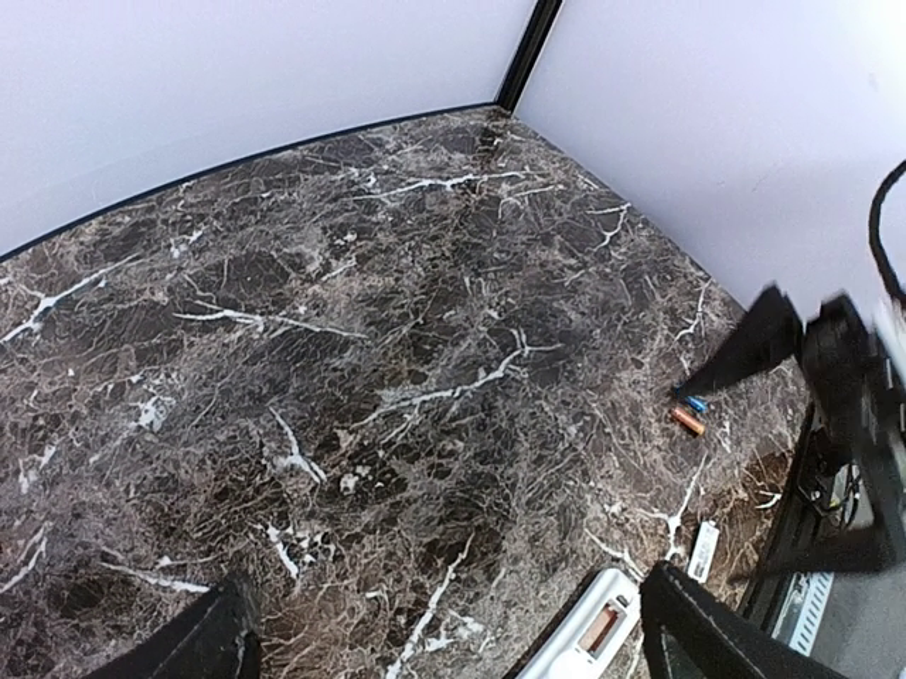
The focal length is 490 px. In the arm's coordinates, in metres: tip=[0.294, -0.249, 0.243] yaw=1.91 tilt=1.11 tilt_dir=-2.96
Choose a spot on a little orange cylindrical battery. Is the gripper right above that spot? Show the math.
Little orange cylindrical battery: pixel (677, 413)
Where the gripper would land: (343, 640)
Offset right in the picture: about 0.321 m
Offset up in the picture: about 0.210 m
Picture right, in the arm's axes = (cos(yaw), sin(yaw)) = (cos(1.91), sin(1.91)) = (-0.333, 0.943)
Picture up, in the arm's axes = (-sin(yaw), cos(yaw)) = (-0.943, -0.333)
Move = offset right * picture right + offset up * picture up = 0.321 * (-0.333, 0.943) + 0.210 * (-0.943, -0.333) = (-0.305, 0.233) m
Goal = tip + move = (0.294, -0.249) + (-0.305, 0.233) = (-0.011, -0.016) m
Length of the move = sqrt((-0.305)^2 + 0.233^2) = 0.384 m
Lined up (within 0.02 m)? 0.384 >= 0.02, so no
